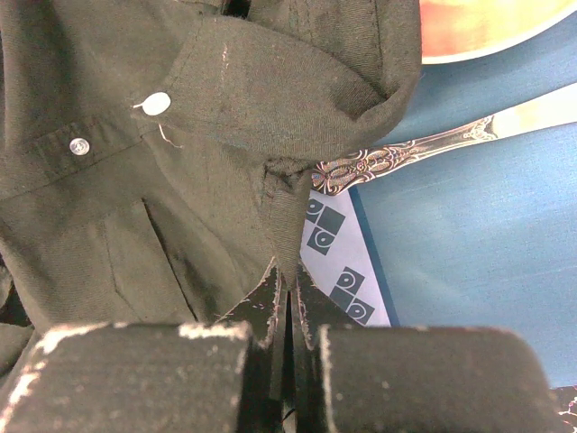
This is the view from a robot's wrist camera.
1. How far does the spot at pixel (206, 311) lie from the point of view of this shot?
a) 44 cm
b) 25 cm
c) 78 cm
b)
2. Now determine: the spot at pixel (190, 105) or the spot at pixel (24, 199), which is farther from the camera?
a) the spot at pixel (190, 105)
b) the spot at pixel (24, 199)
b)
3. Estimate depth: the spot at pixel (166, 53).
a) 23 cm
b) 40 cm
a)
